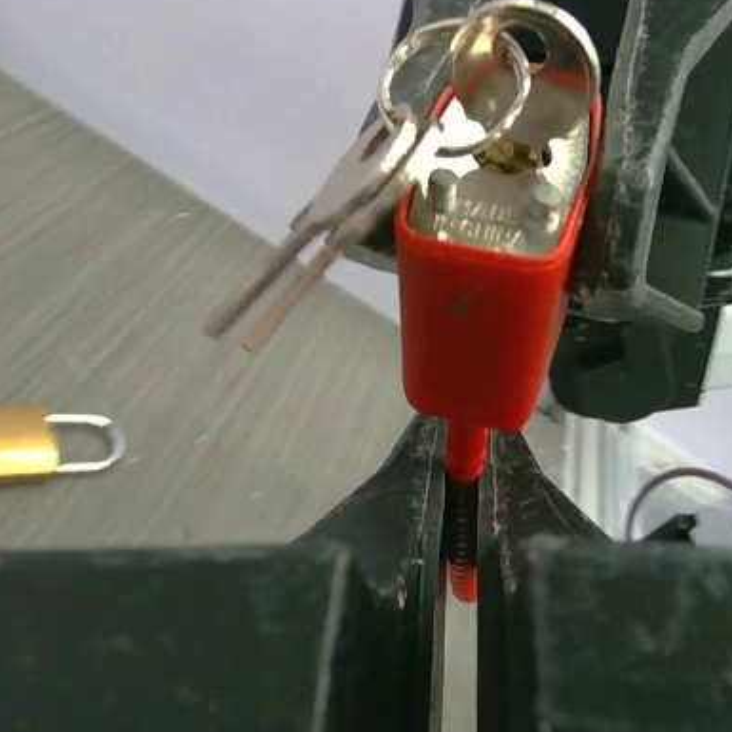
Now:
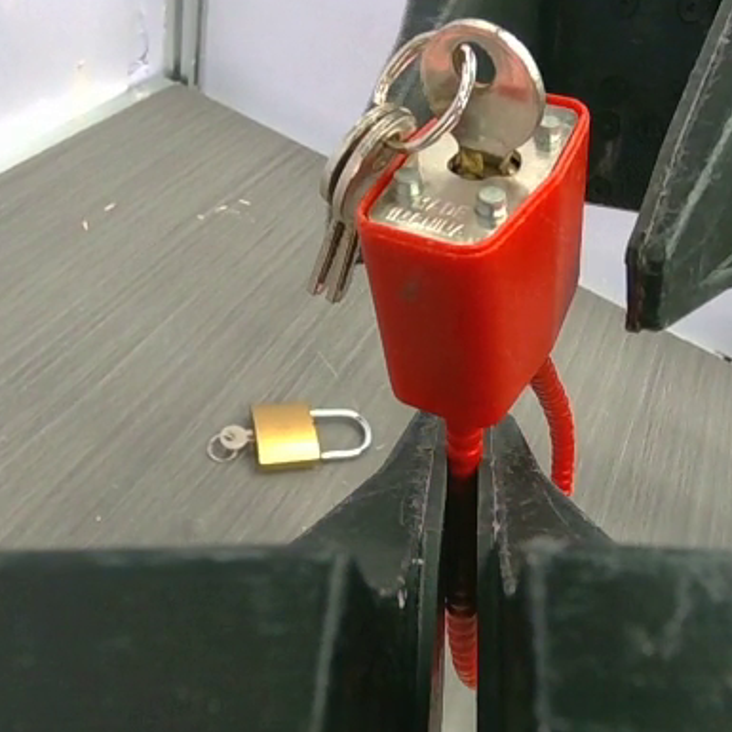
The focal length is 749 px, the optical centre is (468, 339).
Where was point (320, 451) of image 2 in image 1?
[57, 463]
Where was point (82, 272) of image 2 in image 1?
out of view
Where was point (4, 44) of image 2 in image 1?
out of view
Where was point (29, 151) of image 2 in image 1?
out of view
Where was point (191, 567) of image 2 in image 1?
on the gripper
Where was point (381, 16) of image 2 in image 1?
out of view
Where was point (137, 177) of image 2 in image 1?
out of view
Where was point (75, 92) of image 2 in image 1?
out of view
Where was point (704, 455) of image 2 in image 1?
hidden
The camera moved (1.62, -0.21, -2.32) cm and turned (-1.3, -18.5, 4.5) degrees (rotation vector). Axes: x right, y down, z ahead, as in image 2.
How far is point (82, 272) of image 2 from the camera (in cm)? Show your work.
Match in image 1: out of view, so can't triangulate
Estimated depth ~ 55.7 cm
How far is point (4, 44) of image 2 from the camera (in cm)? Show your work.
Match in image 1: out of view, so can't triangulate
Estimated depth ~ 58.6 cm
